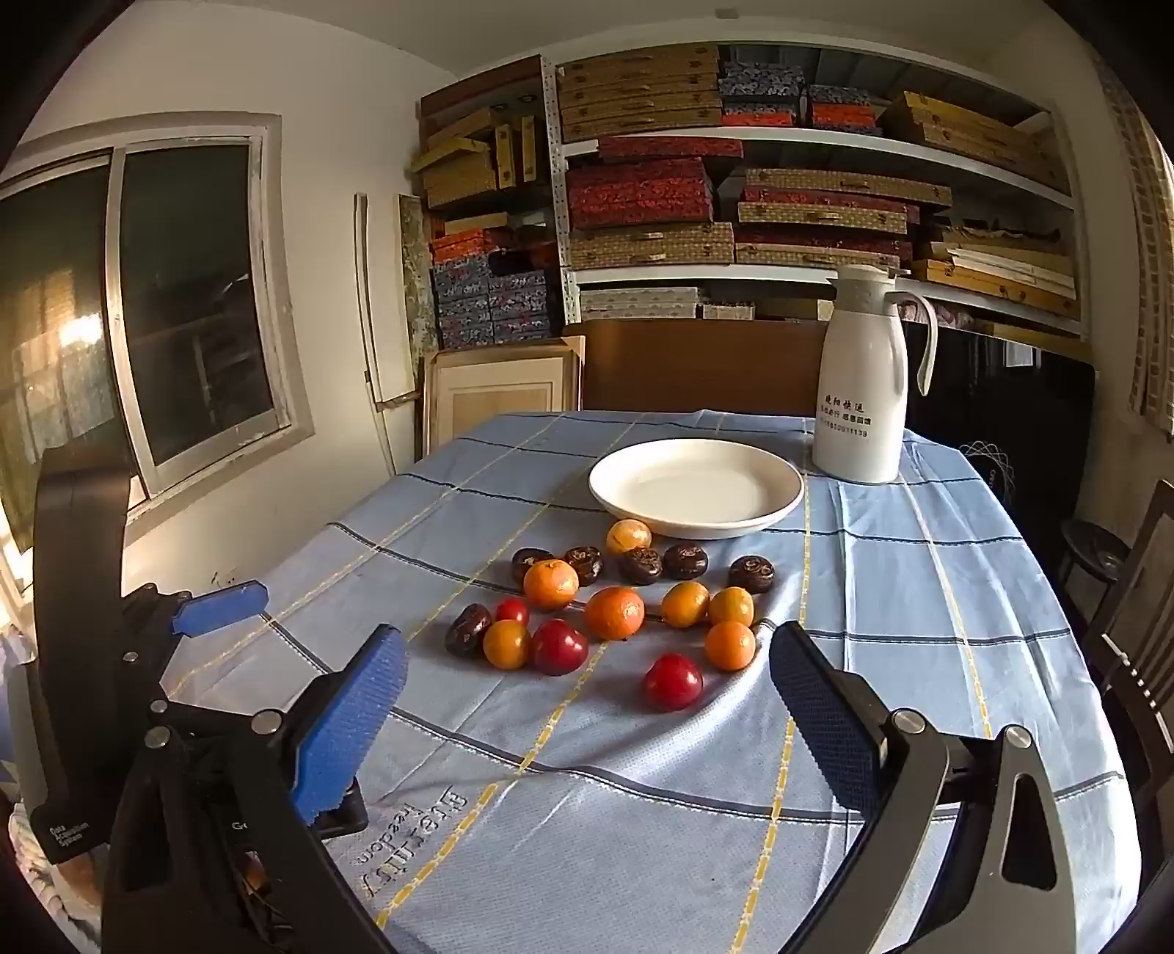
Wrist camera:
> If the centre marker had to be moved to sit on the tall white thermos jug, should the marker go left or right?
right
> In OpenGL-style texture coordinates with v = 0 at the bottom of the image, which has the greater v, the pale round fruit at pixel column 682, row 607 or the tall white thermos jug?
the tall white thermos jug
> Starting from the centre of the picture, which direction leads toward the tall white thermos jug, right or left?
right
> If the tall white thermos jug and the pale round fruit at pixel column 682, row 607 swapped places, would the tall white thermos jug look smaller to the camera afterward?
no
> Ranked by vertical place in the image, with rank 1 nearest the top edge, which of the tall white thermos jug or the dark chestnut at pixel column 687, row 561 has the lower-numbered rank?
the tall white thermos jug
